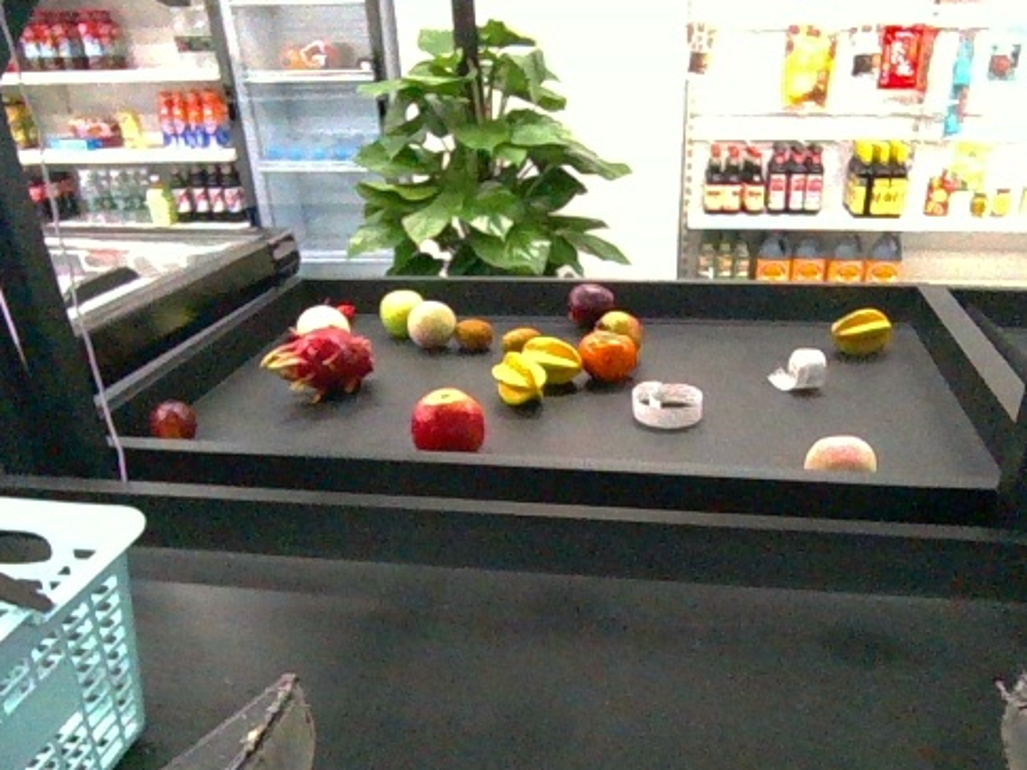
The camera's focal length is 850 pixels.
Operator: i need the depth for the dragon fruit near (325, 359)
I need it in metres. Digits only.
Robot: 1.202
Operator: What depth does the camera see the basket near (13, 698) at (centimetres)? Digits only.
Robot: 51.0
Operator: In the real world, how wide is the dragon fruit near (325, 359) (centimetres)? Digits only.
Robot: 9.4
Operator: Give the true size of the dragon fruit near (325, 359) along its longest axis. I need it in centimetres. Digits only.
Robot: 14.5
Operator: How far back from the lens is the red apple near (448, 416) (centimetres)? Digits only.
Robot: 104.0
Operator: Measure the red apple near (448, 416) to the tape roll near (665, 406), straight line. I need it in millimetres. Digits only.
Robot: 307
